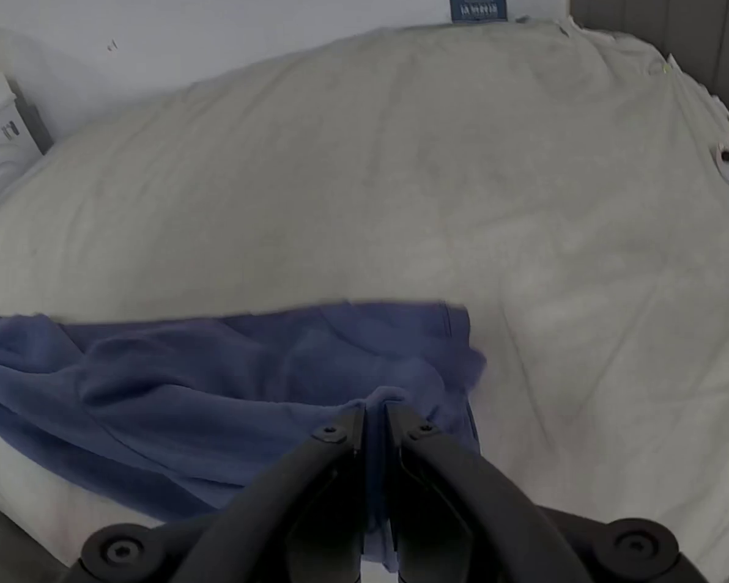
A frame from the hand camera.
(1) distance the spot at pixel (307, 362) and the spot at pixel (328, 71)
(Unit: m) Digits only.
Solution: 0.610
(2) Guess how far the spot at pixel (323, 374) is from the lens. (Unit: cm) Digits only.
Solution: 20.4
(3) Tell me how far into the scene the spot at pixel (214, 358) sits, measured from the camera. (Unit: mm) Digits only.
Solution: 219
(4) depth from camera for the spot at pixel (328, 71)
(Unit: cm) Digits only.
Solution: 59.1
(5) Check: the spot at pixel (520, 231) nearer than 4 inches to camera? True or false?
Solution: false
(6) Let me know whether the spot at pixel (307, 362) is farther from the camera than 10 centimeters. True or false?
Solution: true
